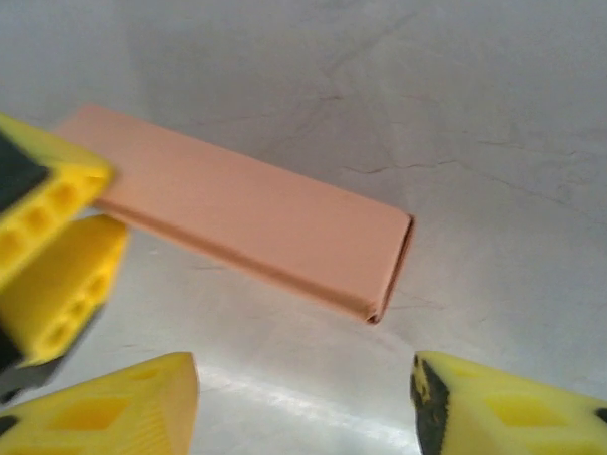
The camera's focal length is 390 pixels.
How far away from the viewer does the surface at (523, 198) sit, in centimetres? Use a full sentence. Looking through the camera, the surface at (523, 198) is about 22.2 centimetres away.
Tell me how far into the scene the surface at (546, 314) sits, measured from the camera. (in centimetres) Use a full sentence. Relative to the camera, the surface at (546, 314) sits at a depth of 21.6 centimetres.
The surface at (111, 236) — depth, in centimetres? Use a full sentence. From the lens, the surface at (111, 236) is about 16.0 centimetres away.
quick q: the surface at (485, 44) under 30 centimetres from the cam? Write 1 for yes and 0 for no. 1
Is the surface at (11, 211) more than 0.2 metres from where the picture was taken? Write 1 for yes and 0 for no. 0
